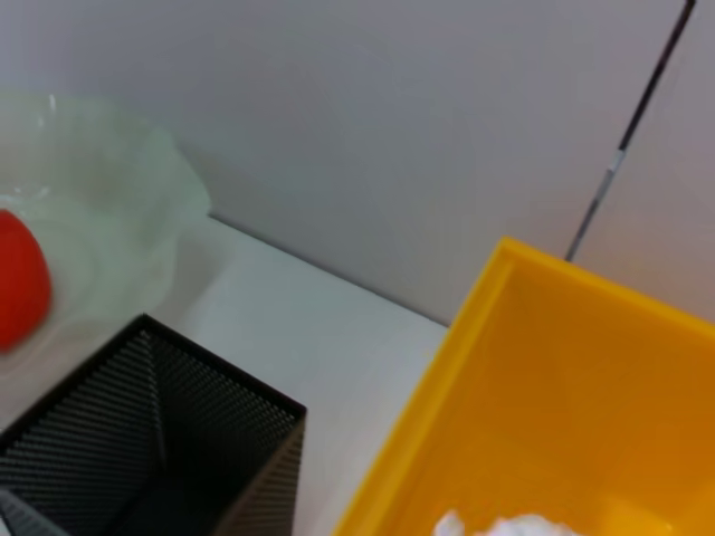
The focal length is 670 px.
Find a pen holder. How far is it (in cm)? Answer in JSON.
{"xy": [145, 447], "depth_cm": 28.5}
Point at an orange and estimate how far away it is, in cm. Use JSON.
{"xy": [17, 279], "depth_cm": 34.0}
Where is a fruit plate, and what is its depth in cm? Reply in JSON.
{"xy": [99, 211], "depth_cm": 42.6}
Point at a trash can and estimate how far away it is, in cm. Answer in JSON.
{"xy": [526, 381], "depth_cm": 32.6}
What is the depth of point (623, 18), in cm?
26.6
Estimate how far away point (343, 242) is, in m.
0.410
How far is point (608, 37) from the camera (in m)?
0.273
